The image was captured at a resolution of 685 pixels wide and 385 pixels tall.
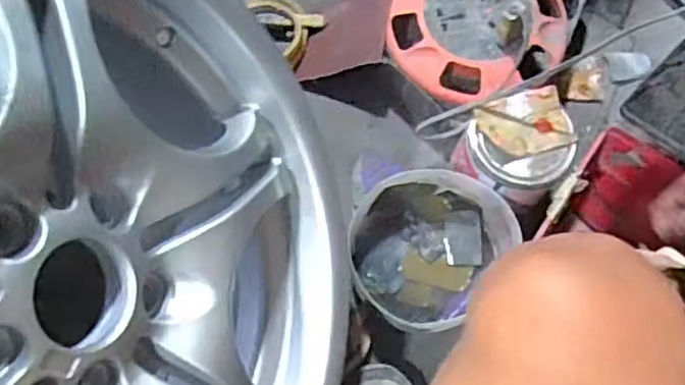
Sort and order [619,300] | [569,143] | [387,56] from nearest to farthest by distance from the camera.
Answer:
[619,300], [569,143], [387,56]

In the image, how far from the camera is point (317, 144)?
565mm

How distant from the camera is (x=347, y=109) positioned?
774mm

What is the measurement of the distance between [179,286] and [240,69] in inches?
6.80

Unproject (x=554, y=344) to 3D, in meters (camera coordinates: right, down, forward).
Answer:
(0.083, 0.060, 0.267)

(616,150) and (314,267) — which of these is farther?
(616,150)

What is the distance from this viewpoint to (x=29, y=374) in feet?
1.248

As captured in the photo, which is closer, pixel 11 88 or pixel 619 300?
pixel 619 300

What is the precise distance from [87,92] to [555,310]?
0.289 meters

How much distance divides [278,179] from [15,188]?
8.53 inches

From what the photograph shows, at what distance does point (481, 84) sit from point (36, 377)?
50.3cm

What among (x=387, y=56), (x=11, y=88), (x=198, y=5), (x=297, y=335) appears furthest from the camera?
(x=387, y=56)

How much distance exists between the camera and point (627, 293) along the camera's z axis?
26.9cm

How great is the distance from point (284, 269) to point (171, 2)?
23.5cm

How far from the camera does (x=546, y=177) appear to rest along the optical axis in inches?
24.97

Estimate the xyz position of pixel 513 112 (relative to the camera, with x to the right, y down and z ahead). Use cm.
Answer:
(16.4, -7.7, 65.3)

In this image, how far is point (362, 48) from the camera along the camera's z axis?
29.44 inches

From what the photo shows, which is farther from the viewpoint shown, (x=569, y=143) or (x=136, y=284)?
(x=569, y=143)

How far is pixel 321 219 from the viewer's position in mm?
571

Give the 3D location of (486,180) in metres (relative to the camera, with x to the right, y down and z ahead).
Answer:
(0.139, -0.011, 0.658)

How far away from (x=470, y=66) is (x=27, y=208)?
0.466 m

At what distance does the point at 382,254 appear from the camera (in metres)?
0.698

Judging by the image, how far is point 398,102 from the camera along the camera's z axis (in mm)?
775
